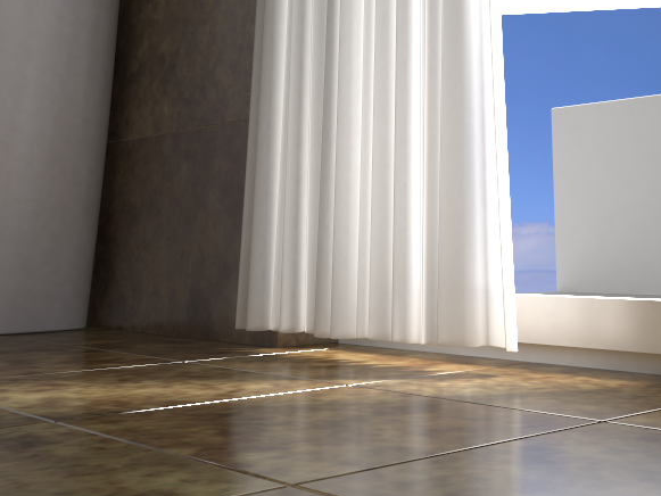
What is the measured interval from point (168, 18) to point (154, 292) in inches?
19.9

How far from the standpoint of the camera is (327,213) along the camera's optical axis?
1397 mm

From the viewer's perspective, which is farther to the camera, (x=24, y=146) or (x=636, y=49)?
(x=636, y=49)

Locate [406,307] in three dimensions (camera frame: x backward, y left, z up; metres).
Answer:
(-1.29, -0.10, -0.07)

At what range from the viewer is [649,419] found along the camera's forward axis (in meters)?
0.89

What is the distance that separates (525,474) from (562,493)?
53mm

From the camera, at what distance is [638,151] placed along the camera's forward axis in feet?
13.1

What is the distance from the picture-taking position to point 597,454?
2.43 ft

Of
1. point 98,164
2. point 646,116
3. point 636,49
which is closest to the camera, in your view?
point 98,164

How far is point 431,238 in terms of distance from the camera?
1253 mm

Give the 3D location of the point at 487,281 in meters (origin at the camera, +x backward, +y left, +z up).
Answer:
(-1.23, -0.19, -0.04)

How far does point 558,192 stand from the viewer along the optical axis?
432 cm

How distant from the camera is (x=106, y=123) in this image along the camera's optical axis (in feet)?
6.34

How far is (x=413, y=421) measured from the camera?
35.2 inches

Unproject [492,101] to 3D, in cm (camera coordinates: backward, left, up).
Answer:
(-123, -20, 18)

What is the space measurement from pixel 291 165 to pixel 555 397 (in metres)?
0.58

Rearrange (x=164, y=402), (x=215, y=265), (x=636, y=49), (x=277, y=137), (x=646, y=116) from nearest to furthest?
(x=164, y=402)
(x=277, y=137)
(x=215, y=265)
(x=646, y=116)
(x=636, y=49)

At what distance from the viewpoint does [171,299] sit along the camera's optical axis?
5.94ft

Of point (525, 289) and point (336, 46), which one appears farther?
point (525, 289)

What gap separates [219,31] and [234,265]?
41 centimetres

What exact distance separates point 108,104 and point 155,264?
1.09ft

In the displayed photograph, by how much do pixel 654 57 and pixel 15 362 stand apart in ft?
48.7

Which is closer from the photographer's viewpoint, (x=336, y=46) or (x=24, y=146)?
(x=336, y=46)
